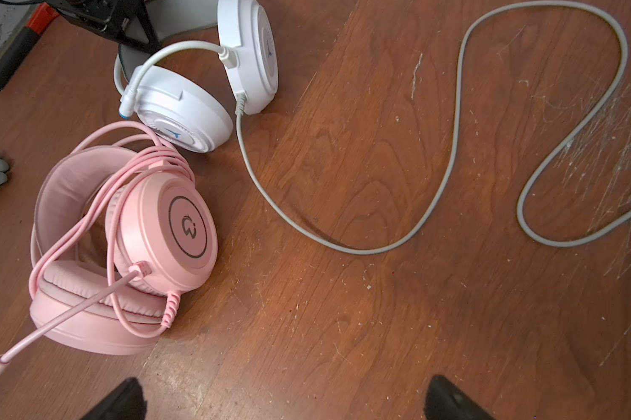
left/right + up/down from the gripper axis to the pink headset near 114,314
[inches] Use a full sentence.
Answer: To line the gripper up with the pink headset near 114,314 in its own frame, it should move 4.7 inches left and 2.3 inches down.
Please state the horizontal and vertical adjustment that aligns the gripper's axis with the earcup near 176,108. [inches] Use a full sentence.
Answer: To center the earcup near 176,108 on the tool axis, the gripper moves 3.4 inches left and 2.5 inches up.
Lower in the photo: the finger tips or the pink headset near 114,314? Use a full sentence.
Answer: In the photo, the finger tips appear lower than the pink headset near 114,314.
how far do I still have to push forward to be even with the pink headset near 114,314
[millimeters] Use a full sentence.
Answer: Depth-wise, along the approach, the pink headset near 114,314 lies in front of the fingers by 99 millimeters.
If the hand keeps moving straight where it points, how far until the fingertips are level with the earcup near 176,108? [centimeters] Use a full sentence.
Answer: The forward offset of the earcup near 176,108 from the gripper's fingertips along the gripper's axis is 20.2 centimeters.
